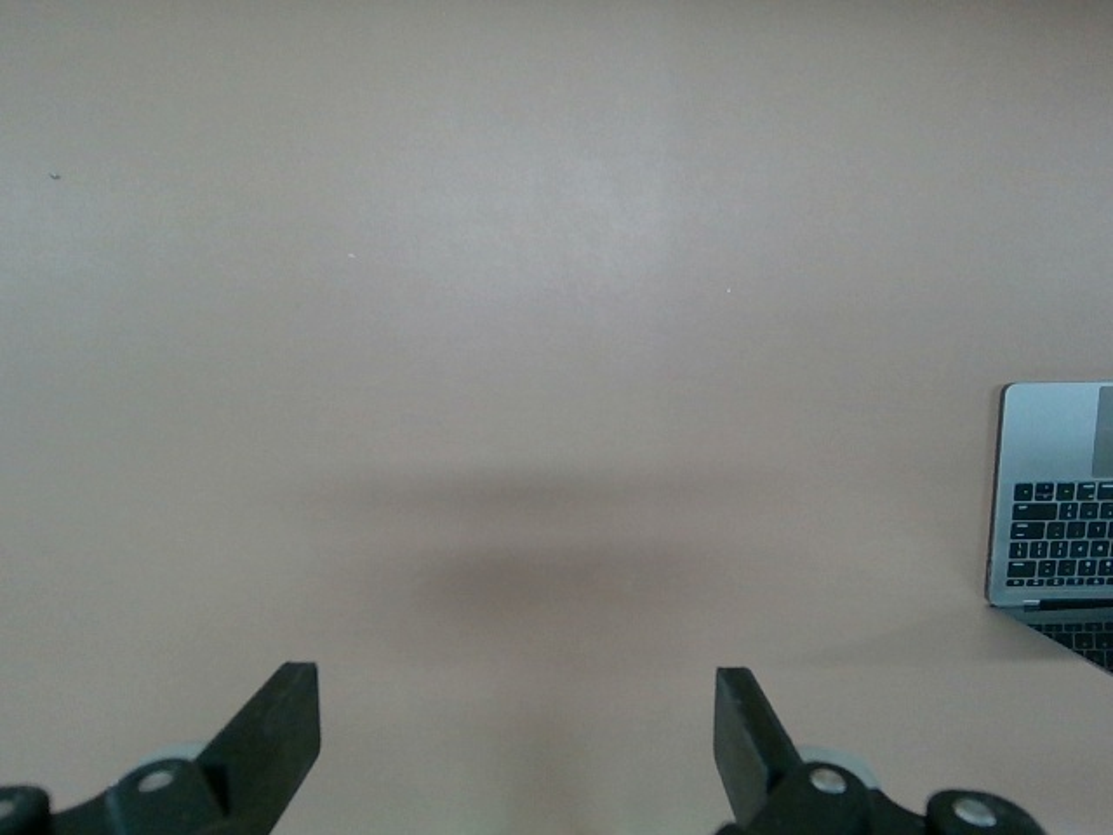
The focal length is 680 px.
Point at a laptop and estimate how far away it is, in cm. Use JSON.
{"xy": [1049, 573], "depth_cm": 62.5}
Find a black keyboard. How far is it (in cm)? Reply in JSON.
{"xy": [1061, 526], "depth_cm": 61.8}
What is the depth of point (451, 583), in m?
0.627
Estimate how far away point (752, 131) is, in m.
0.570
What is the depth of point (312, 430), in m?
0.606
